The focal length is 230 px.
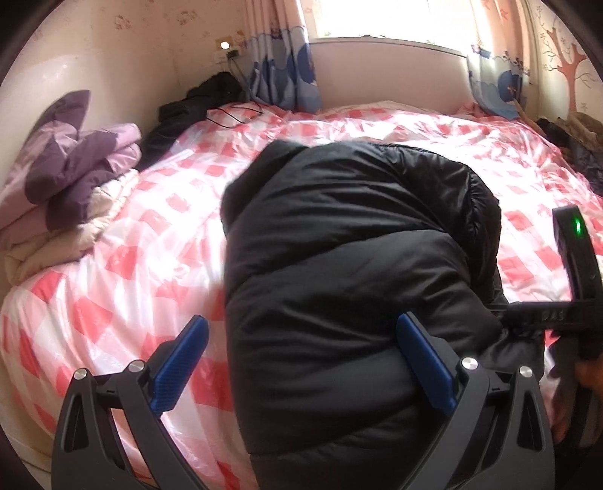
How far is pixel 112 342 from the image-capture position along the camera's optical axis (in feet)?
0.593

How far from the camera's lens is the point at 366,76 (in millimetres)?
868

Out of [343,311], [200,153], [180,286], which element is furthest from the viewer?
[200,153]

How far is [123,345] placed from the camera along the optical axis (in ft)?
0.616

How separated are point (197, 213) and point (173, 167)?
0.228 metres

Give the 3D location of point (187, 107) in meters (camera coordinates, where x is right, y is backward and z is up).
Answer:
(-0.406, -0.631, 0.512)

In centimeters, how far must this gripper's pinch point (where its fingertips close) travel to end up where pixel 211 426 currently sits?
15.9

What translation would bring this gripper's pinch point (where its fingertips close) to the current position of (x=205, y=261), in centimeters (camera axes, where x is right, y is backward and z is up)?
(-15.8, -22.7, 1.9)

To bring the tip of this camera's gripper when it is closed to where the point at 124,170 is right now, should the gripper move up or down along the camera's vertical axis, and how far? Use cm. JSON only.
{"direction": "up", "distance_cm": 21.6}

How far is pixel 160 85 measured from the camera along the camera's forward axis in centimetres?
74.2

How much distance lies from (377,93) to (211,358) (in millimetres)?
1251

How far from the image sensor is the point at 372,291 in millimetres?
115

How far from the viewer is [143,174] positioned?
0.488 meters

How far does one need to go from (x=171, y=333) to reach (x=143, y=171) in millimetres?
505

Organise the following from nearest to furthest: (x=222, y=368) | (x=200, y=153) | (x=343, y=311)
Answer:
1. (x=343, y=311)
2. (x=222, y=368)
3. (x=200, y=153)

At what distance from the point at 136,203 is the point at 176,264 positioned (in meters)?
0.159

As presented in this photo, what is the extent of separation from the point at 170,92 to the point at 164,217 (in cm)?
95.9

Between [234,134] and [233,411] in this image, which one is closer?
[233,411]

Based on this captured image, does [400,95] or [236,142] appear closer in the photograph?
[236,142]

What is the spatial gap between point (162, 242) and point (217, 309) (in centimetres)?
16.4

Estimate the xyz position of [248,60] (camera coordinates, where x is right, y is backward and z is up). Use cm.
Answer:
(-24.5, -77.1, 88.5)

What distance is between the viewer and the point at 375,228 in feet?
0.453

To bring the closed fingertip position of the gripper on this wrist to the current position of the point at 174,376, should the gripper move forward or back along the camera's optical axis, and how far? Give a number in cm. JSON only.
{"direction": "back", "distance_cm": 6.1}

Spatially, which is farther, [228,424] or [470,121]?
[470,121]

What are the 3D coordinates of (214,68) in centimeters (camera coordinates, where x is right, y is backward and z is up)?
(-43.6, -82.6, 92.5)

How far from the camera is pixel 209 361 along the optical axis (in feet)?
0.721

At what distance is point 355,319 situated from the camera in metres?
0.109
